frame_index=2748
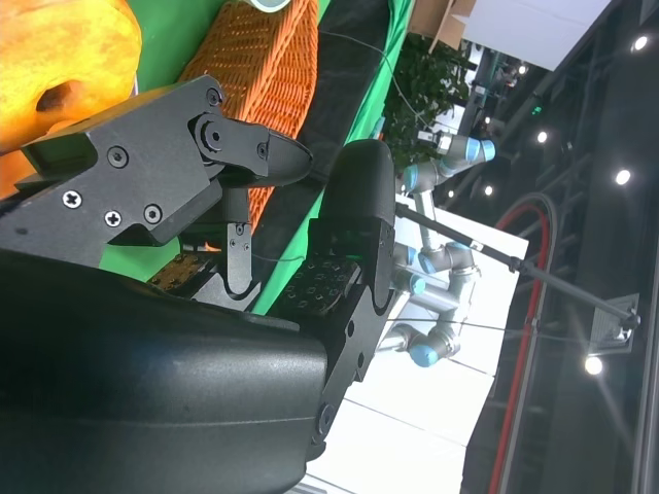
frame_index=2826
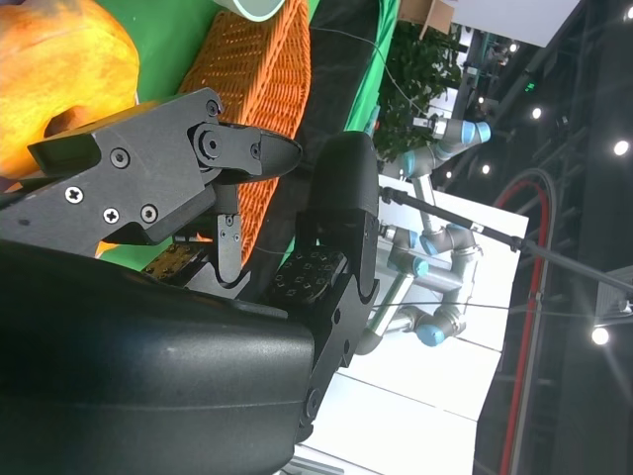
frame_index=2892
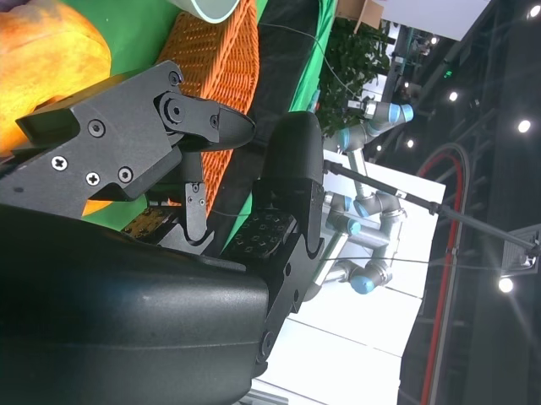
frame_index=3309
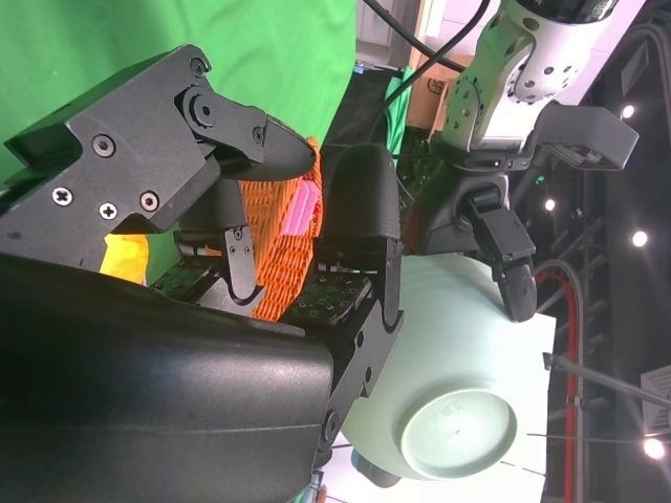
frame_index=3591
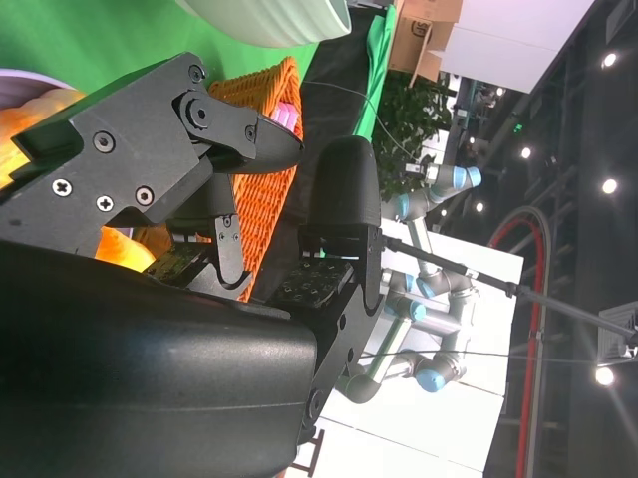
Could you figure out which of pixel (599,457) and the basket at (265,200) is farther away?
Pixel (599,457).
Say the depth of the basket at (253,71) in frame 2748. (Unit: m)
Approx. 0.36 m.
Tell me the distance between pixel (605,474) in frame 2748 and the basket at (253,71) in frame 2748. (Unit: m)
Approx. 3.88 m.
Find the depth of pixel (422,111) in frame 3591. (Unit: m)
Approx. 5.27 m.
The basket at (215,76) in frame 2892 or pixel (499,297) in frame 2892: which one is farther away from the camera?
Pixel (499,297) in frame 2892.
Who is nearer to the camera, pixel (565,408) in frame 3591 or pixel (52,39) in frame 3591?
Pixel (52,39) in frame 3591.
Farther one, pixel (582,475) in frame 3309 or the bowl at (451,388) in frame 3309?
Pixel (582,475) in frame 3309.
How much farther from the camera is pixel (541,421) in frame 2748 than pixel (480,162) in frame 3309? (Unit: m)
3.84 m.
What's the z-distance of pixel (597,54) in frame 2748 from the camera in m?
Approx. 5.16 m.
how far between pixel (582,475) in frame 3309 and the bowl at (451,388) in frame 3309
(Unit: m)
Approx. 4.77 m.
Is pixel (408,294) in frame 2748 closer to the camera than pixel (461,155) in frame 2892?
Yep.
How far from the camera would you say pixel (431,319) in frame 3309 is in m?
Approx. 0.29 m.
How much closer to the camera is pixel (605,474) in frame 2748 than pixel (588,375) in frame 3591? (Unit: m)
0.47 m.
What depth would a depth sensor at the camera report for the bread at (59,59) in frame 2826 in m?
Approx. 0.19 m.
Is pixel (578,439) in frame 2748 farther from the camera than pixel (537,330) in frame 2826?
Nope.
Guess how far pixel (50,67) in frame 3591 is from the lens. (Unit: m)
Approx. 0.24 m.
